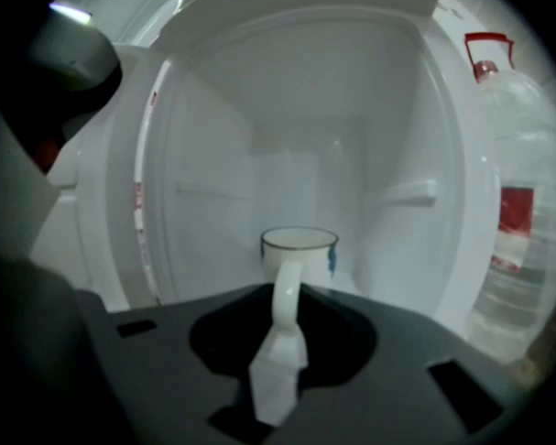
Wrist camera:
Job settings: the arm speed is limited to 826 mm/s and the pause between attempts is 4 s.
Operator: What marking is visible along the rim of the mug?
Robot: A thin dark line runs around the rim of the mug.
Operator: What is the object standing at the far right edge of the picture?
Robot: It is a large clear plastic bottle.
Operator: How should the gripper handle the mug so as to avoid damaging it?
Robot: Grip it gently and keep it upright.
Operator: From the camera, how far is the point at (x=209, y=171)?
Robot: 0.164 m
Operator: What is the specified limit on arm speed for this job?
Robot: 826 mm/s
